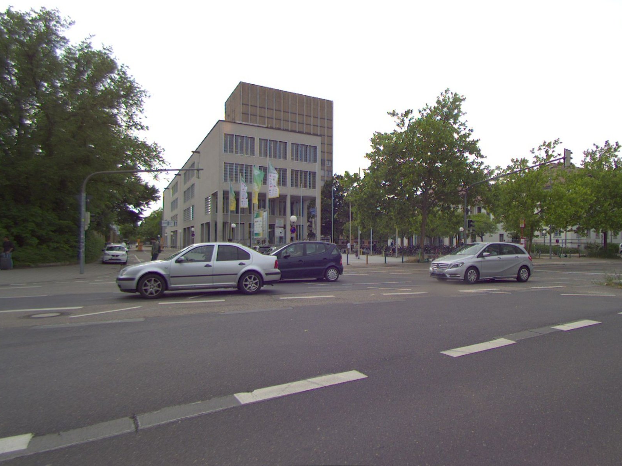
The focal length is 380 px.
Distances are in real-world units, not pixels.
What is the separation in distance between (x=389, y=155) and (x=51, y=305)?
75.5 ft

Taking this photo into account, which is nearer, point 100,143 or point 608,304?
point 608,304

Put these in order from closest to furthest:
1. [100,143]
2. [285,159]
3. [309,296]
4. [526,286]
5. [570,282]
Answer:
[309,296]
[526,286]
[570,282]
[100,143]
[285,159]

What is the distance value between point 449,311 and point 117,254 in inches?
1128

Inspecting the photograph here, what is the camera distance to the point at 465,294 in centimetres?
1002

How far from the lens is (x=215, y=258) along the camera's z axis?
10484 mm

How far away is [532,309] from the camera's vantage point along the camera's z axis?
7944mm

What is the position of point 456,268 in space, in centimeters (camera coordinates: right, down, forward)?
(539, 128, 1381)

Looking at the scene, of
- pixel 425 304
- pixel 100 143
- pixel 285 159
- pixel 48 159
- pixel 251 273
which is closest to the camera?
pixel 425 304

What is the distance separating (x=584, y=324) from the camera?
661 cm

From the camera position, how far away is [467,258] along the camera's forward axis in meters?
13.8

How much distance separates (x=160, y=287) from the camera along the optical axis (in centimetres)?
1019

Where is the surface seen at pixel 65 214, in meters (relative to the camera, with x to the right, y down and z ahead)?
(-16.89, -1.25, 27.59)

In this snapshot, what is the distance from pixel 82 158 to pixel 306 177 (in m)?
41.3

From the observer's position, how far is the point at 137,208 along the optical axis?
8178 cm

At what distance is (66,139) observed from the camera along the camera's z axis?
2446 centimetres

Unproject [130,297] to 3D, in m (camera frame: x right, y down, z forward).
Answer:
(-4.52, 1.55, 9.91)

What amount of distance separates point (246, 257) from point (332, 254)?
16.3 feet

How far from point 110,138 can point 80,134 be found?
3.35 meters

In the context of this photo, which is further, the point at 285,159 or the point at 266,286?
the point at 285,159

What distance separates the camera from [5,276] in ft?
56.6

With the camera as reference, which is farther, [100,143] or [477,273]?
[100,143]

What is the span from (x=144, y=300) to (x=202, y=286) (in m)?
1.56
